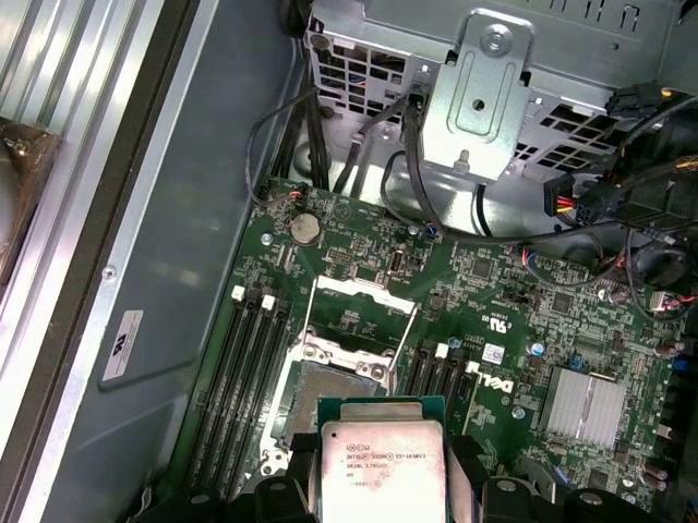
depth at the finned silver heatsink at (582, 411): 0.273 m.
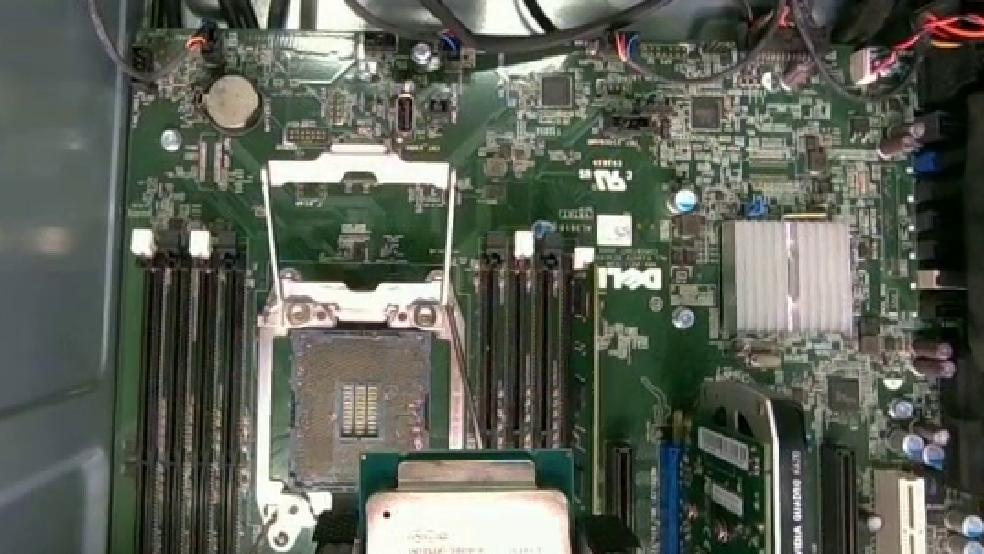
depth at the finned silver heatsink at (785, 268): 0.264 m.
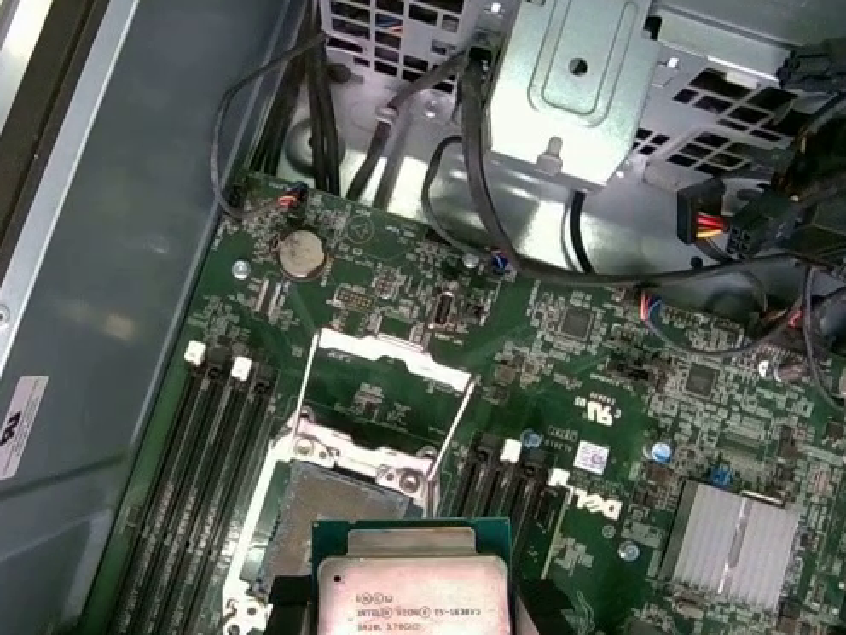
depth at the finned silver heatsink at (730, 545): 0.272 m.
